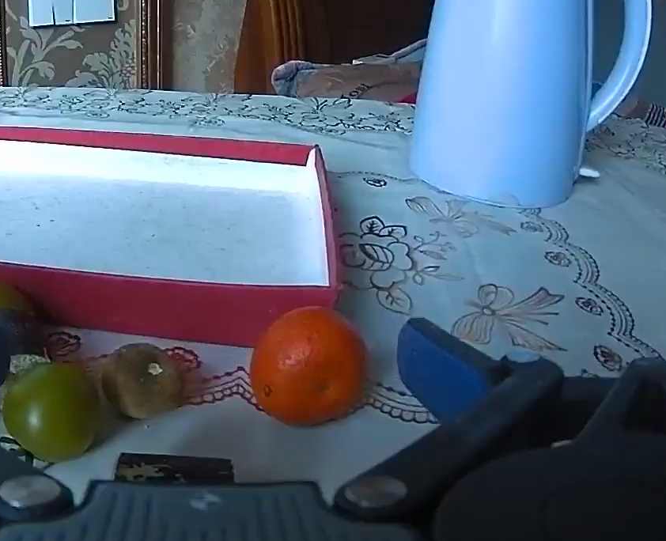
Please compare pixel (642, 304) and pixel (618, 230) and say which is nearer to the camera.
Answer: The closer one is pixel (642, 304).
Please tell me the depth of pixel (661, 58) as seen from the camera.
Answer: Maybe 301.1 cm.
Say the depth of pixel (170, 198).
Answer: Estimated at 38.0 cm.
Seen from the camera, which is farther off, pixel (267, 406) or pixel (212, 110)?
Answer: It would be pixel (212, 110).
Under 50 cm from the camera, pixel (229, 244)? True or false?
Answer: True.
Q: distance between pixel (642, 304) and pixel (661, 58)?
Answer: I get 347.8 cm.
